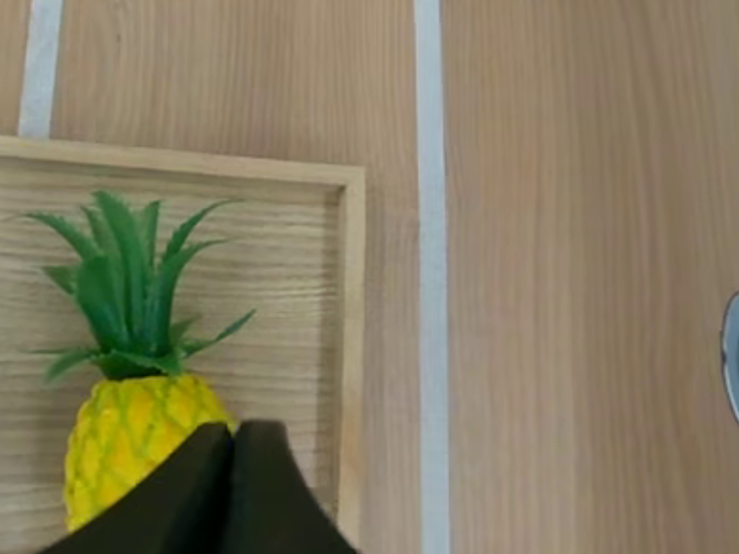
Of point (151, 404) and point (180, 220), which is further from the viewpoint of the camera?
point (180, 220)

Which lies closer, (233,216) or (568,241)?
(233,216)

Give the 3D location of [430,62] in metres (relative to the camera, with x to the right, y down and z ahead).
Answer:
(0.027, -0.096, 0.330)

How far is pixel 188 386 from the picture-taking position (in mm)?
233

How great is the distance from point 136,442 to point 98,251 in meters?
0.061

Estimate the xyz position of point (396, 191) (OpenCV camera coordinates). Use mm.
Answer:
(11, -37, 317)

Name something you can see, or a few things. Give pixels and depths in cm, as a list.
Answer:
- pineapple (138, 436): 21.7 cm

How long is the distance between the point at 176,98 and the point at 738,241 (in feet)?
0.865

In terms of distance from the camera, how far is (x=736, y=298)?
13.72 inches

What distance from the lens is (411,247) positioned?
1.034 ft

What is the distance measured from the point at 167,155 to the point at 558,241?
0.172m

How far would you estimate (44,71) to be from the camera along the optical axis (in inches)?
11.35

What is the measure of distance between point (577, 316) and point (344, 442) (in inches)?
4.81

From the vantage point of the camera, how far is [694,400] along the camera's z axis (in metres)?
0.336

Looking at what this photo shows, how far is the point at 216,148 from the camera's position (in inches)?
11.84

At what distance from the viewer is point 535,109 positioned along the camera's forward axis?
1.113ft

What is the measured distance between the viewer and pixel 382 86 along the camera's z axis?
323 millimetres
